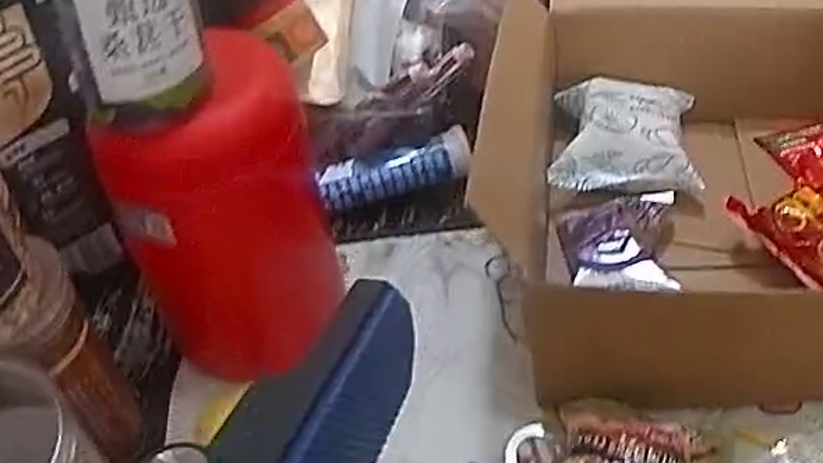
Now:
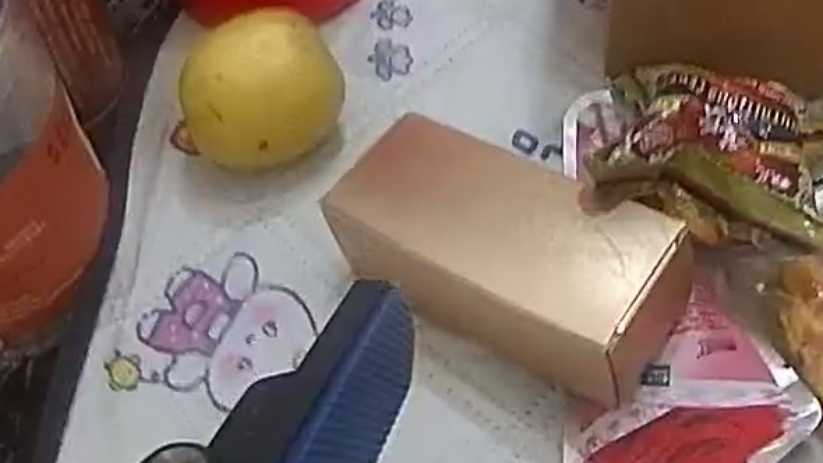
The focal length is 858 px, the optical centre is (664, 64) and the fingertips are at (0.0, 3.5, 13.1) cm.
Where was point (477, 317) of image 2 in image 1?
out of view
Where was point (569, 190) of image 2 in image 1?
out of view
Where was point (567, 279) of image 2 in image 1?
out of view
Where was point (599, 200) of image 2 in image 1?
out of view
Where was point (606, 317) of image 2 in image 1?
out of view
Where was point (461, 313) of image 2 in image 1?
out of view
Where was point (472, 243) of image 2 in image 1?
out of view
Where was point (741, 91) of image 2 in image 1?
[635, 440]
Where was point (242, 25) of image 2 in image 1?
[237, 385]
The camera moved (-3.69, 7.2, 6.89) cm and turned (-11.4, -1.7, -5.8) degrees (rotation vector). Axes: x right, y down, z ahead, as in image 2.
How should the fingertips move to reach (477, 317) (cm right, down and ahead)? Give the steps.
In image 1: out of view, so can't triangulate
Depth ≈ 22.3 cm
Right of the camera ≈ -5.1 cm
Down from the camera ≈ 6.9 cm
From the fingertips = (right, down, depth) - fingertips = (-5.1, 6.9, 22.3) - (0.0, 3.5, 13.1) = (-5.1, 3.4, 9.2) cm
Would the fingertips close on that exact spot? no
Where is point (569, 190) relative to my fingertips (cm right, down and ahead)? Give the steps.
In image 1: out of view, so can't triangulate
Depth ≈ 23.4 cm
Right of the camera = (x - centre x) * depth / focal length = (569 - 664) * 23.4 / 858 = -2.6 cm
Down from the camera = (y - centre y) * depth / focal length = (190 - 64) * 23.4 / 858 = 3.4 cm
From the fingertips = (right, down, depth) - fingertips = (-2.6, 3.4, 23.4) - (0.0, 3.5, 13.1) = (-2.6, -0.1, 10.3) cm
Would the fingertips close on that exact spot? no
